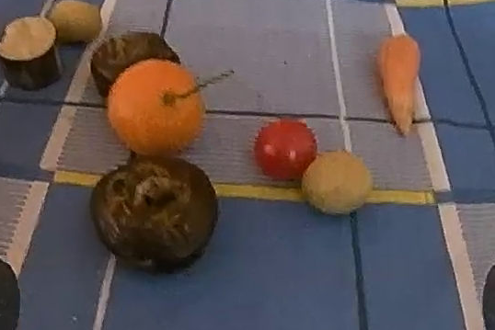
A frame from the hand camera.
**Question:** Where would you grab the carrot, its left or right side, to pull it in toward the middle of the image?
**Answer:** left

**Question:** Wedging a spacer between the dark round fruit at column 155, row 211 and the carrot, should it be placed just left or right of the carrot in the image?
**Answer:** left

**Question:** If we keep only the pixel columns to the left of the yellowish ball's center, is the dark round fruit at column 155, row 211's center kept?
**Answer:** yes

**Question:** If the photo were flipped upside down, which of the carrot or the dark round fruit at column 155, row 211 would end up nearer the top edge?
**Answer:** the dark round fruit

